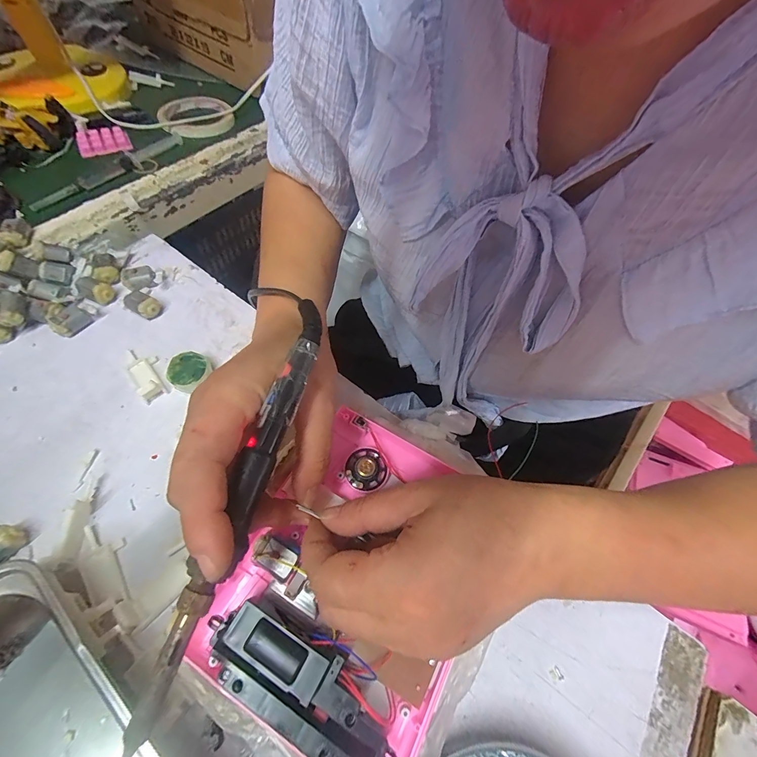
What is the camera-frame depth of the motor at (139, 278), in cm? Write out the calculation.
Edge pixels: (120, 281), (156, 276)
Real size across the line of sight ≈ 3.6 cm
Size in the image = sqrt((156 - 120)^2 + (281 - 276)^2) = 36 px
Focal length ≈ 350 px
Distance = focal length * real size / size in the image = 350 * 3.6 / 36 = 35.0 cm
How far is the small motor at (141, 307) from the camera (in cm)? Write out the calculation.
Edge pixels: (125, 295), (161, 315)
Real size across the line of sight ≈ 3.8 cm
Size in the image = sqrt((161 - 125)^2 + (315 - 295)^2) = 41 px
Distance = focal length * real size / size in the image = 350 * 3.8 / 41 = 32.4 cm
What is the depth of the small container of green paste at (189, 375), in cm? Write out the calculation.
Edge pixels: (172, 387), (205, 355)
Real size across the line of sight ≈ 3.8 cm
Size in the image = sqrt((205 - 172)^2 + (387 - 355)^2) = 46 px
Distance = focal length * real size / size in the image = 350 * 3.8 / 46 = 28.9 cm
